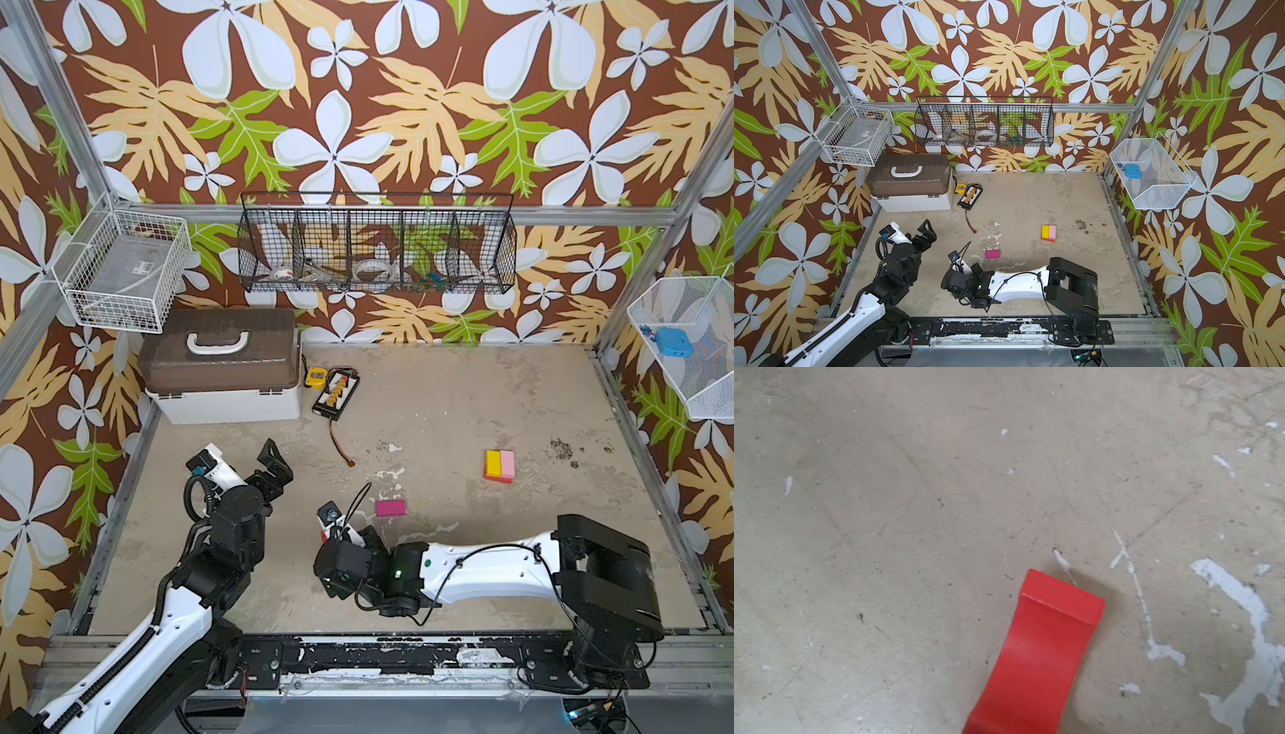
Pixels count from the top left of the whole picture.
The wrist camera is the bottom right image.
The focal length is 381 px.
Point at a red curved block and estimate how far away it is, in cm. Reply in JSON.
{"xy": [1034, 676], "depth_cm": 14.3}
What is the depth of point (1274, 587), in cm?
16.4
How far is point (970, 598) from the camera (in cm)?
16.4
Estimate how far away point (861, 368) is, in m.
0.195
